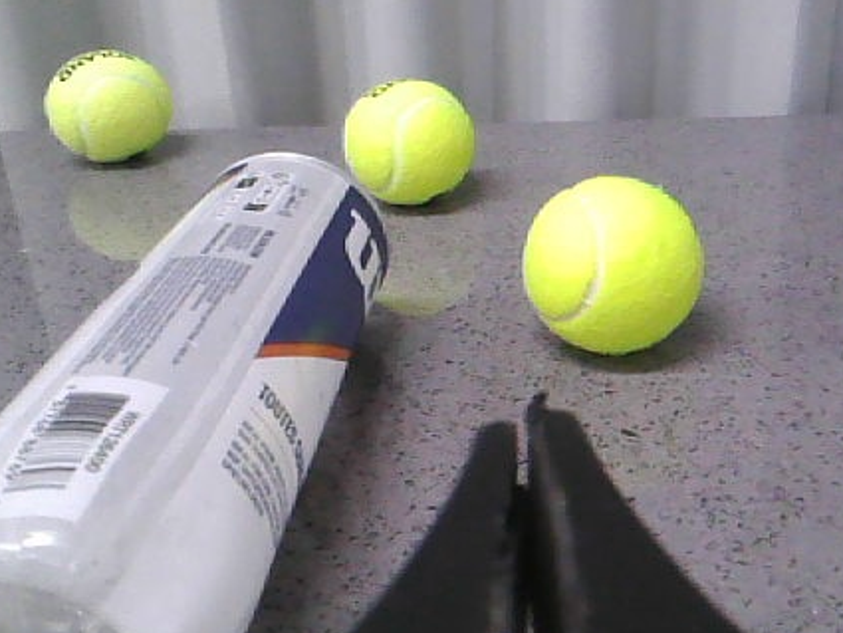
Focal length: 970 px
tool tip to the tennis can @ (74, 574) - 11.3cm
